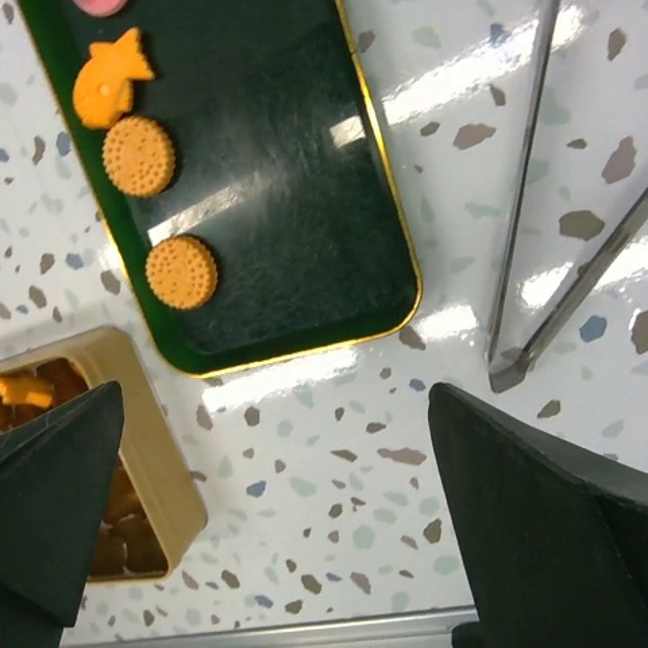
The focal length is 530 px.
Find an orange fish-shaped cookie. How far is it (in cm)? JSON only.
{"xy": [116, 64], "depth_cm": 31.0}
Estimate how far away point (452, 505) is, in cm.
13.0
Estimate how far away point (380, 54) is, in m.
0.280
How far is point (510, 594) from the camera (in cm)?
9.7
